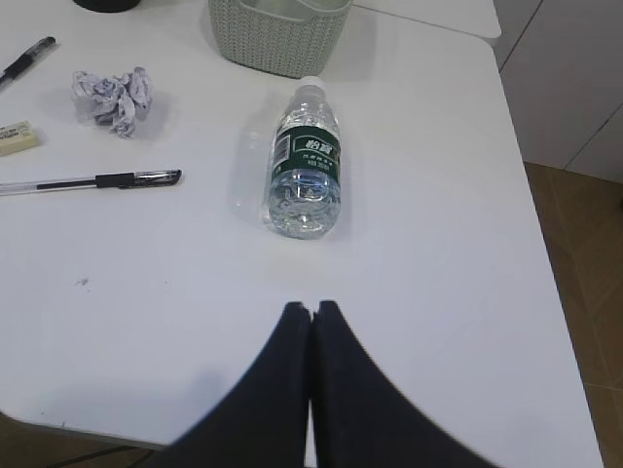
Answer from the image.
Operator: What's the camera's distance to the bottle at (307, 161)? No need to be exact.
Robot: Approximately 15 inches.
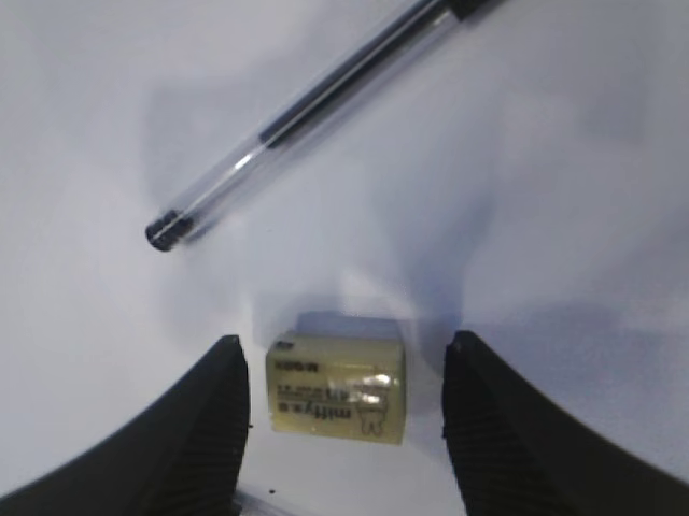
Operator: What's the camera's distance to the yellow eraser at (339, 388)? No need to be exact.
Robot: Approximately 5 inches.
